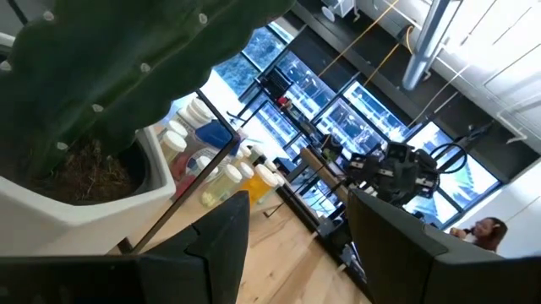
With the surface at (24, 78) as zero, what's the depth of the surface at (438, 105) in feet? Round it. 13 ft
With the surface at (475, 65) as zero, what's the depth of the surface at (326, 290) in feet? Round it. -10 ft
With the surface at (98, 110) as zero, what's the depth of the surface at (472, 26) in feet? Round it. 10 ft
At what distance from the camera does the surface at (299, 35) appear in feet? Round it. 16 ft
